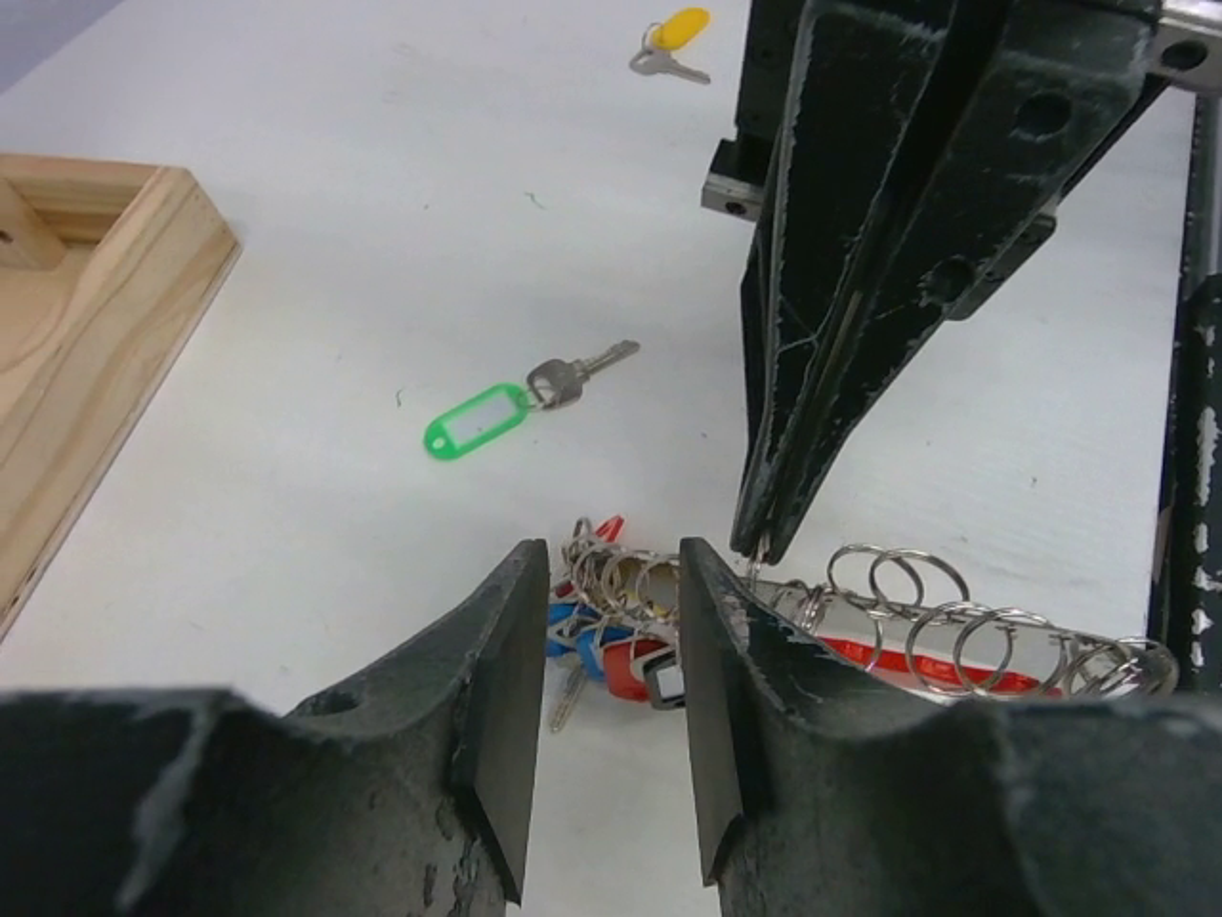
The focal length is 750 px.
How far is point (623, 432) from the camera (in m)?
0.313
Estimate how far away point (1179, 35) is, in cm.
11.3
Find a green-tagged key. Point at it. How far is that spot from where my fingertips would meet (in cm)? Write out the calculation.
Where the fingertips would meet: at (611, 553), depth ≈ 14.9 cm
Green-tagged key: at (503, 405), depth ≈ 32.5 cm
Forward = object depth - fingertip depth = 32.5 - 14.9 = 17.6 cm
Right of the fingertips ≈ -5.0 cm
Down from the fingertips ≈ -4.1 cm
Distance = √(forward² + right² + down²) = √(17.6² + (-5.0)² + (-4.1)²) = 18.8 cm
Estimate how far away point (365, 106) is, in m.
0.448
